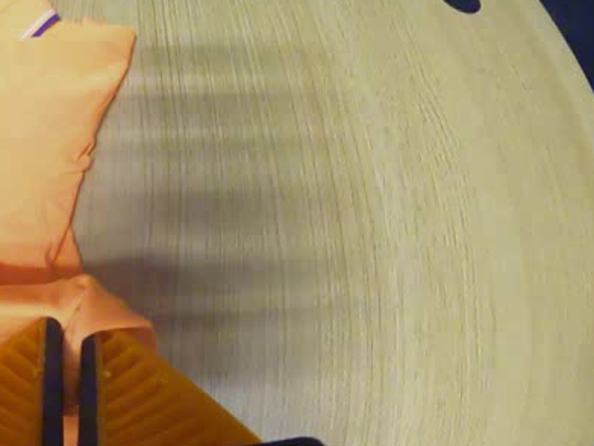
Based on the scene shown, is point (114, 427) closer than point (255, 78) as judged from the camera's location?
Yes

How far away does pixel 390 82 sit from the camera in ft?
1.232

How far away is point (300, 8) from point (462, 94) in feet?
0.538

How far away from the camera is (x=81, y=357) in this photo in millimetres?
122

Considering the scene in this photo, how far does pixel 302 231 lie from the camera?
1.005ft

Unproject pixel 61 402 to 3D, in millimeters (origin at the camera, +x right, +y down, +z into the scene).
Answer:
(-49, 51, 101)

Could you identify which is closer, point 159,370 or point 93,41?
point 159,370

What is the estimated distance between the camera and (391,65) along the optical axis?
0.384 meters

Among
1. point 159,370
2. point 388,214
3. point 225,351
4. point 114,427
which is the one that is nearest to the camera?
point 114,427

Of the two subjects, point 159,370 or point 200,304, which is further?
point 200,304

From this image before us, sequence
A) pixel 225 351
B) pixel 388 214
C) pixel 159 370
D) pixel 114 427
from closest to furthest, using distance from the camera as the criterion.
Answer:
pixel 114 427, pixel 159 370, pixel 225 351, pixel 388 214

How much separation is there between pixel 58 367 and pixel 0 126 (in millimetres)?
230

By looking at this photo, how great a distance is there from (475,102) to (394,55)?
0.084m

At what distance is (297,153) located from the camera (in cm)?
32.6

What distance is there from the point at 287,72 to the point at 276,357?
224 mm

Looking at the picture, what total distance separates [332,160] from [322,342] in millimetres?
133

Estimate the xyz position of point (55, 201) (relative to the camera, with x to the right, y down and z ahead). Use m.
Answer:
(-0.140, -0.012, 0.259)

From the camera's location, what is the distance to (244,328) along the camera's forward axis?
0.275 metres

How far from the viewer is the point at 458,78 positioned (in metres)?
0.399

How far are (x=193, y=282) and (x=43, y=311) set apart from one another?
13.8 cm

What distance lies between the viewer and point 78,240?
26.4 centimetres

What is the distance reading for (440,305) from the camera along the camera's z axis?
12.39 inches

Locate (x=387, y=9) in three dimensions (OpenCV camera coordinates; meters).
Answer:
(0.101, -0.207, 0.415)
